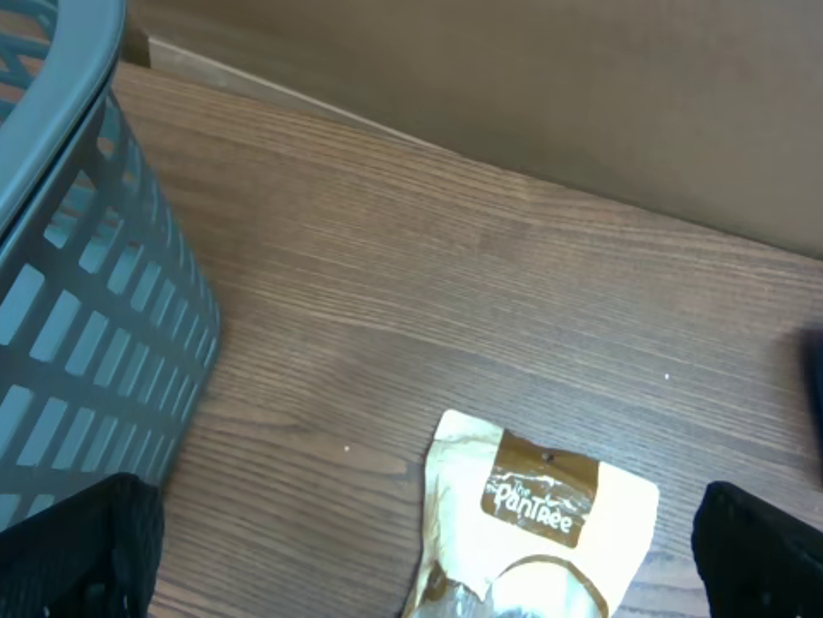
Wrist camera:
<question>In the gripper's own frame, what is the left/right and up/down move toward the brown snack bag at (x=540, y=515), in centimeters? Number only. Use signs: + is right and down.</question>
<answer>[7.6, 20.3]</answer>
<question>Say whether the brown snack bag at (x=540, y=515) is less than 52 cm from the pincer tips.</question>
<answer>yes</answer>
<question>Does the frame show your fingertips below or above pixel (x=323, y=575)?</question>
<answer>above</answer>
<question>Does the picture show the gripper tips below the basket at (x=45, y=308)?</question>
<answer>yes</answer>
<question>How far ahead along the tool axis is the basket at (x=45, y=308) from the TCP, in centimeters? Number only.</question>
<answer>9.7</answer>
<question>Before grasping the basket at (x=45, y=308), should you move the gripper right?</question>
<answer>no</answer>
